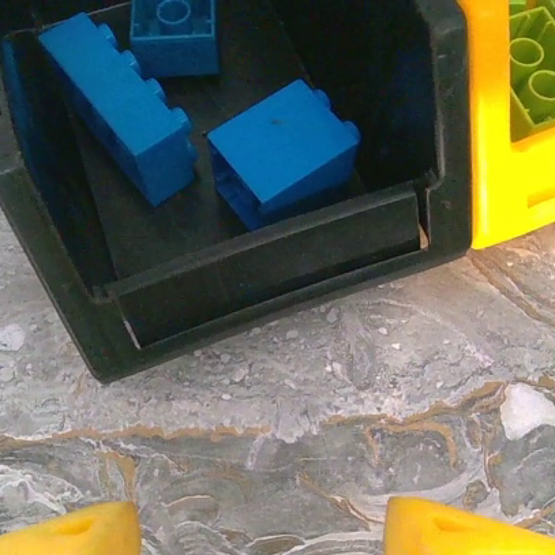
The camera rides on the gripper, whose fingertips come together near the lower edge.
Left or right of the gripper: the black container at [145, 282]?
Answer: left
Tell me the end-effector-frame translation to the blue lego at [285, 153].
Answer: 0.9 centimetres right, 4.8 centimetres up, 10.9 centimetres forward
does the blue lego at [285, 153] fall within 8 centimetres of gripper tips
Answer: nope
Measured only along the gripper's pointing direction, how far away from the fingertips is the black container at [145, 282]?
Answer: 6.8 centimetres
